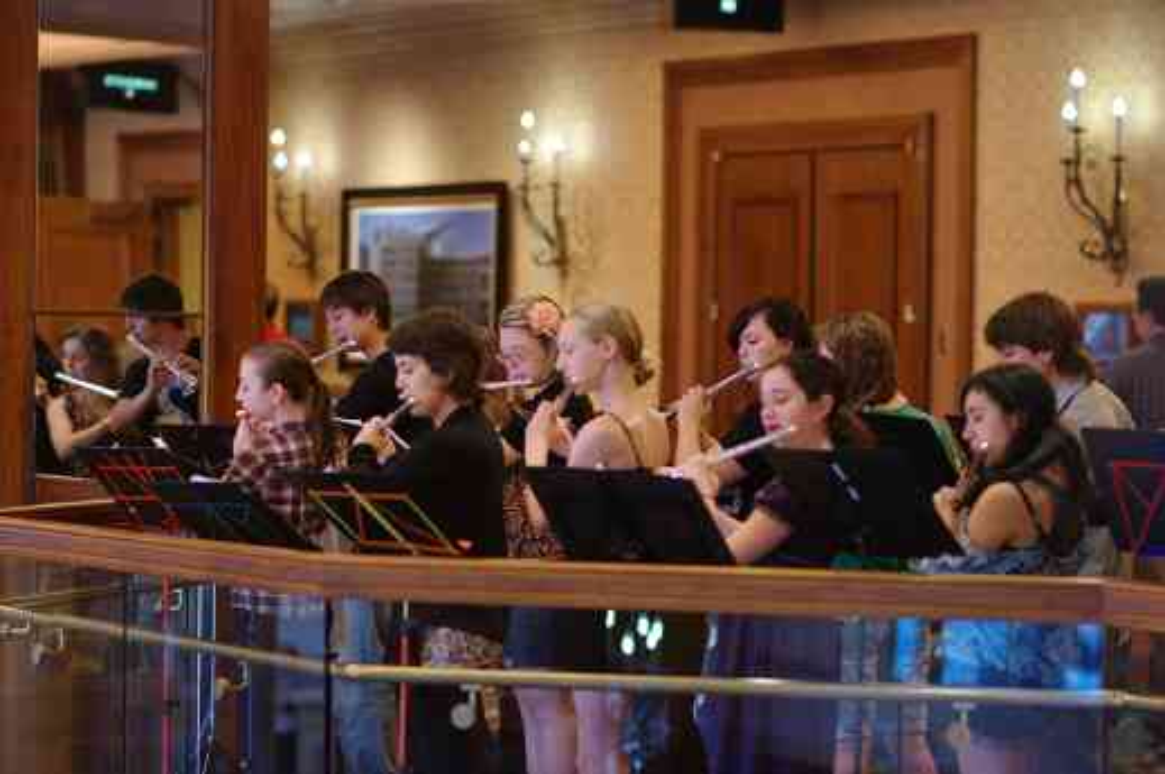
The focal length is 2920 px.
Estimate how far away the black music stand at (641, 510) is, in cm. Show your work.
Opposite edges: (527, 470), (731, 563)
True span ≈ 41.9 cm
Span in the image = √((731 − 527)² + (563 − 470)²) = 224 px
Distance from the camera = focal length × true span ÷ span in the image = 2920 × 41.9 ÷ 224 = 546.2 cm
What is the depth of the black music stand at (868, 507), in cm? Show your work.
Opposite edges: (756, 502), (930, 498)
True span ≈ 32.4 cm
Span in the image = √((930 − 756)² + (502 − 498)²) = 174 px
Distance from the camera = focal length × true span ÷ span in the image = 2920 × 32.4 ÷ 174 = 543.7 cm
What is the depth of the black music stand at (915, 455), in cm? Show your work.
Opposite edges: (875, 410), (952, 483)
True span ≈ 25.5 cm
Span in the image = √((952 − 875)² + (483 − 410)²) = 106 px
Distance from the camera = focal length × true span ÷ span in the image = 2920 × 25.5 ÷ 106 = 702.5 cm
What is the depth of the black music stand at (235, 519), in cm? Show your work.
Opposite edges: (155, 487), (316, 548)
True span ≈ 35.3 cm
Span in the image = √((316 − 155)² + (548 − 487)²) = 172 px
Distance from the camera = focal length × true span ÷ span in the image = 2920 × 35.3 ÷ 172 = 599.3 cm
